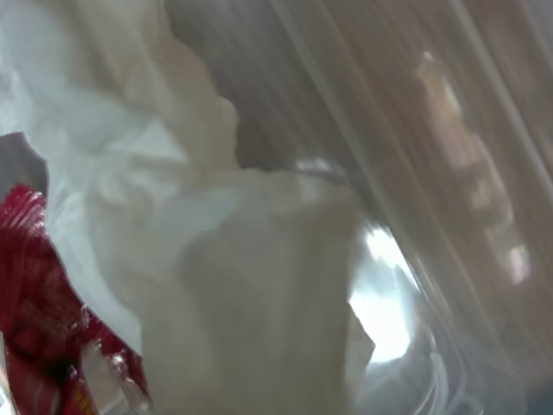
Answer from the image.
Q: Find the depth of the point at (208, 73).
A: From the viewpoint of this photo, the point at (208, 73) is 168 millimeters away.
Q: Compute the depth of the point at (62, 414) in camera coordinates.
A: The range from the camera to the point at (62, 414) is 145 millimeters.
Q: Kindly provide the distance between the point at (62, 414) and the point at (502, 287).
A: The direct distance between the point at (62, 414) and the point at (502, 287) works out to 171 millimeters.
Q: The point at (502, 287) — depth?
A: From the lens, the point at (502, 287) is about 186 millimeters away.
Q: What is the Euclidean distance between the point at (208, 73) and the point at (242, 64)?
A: The distance separating the point at (208, 73) and the point at (242, 64) is roughly 14 millimeters.
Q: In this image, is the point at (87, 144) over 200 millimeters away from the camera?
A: No
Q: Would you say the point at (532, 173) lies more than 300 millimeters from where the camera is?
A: No
